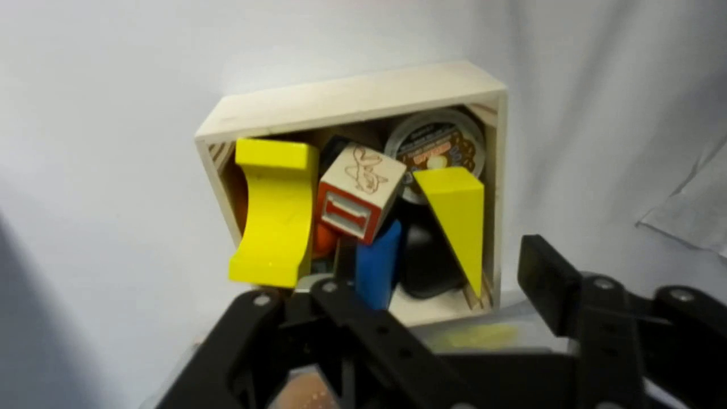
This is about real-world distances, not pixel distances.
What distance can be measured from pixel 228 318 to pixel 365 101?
0.357 ft

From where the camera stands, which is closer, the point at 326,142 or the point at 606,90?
the point at 326,142

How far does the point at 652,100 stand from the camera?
0.244 metres

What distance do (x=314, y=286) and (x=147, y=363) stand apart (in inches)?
10.70

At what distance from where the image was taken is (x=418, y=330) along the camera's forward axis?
0.318 metres

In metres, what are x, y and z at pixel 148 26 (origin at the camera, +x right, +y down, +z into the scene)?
(-0.107, -0.088, 0.203)

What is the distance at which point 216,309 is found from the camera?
0.983ft

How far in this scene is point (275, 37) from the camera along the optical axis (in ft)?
0.691

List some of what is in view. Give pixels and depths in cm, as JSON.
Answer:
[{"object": "lettered cube", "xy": [358, 191], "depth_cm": 17.6}, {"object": "yellow arch block", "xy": [276, 209], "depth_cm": 18.4}]

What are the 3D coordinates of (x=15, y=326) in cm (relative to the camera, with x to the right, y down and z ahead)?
(-24.8, 8.4, 29.4)

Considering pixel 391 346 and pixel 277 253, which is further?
pixel 277 253

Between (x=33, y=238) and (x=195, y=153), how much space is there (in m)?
0.121

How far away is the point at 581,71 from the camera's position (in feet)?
0.759

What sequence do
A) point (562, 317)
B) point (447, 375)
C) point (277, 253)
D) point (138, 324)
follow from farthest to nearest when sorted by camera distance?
point (138, 324) > point (277, 253) > point (562, 317) > point (447, 375)

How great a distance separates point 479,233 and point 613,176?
0.134 m

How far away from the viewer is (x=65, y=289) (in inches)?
11.04

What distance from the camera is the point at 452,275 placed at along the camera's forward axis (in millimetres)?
235

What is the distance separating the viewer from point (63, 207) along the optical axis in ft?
0.817
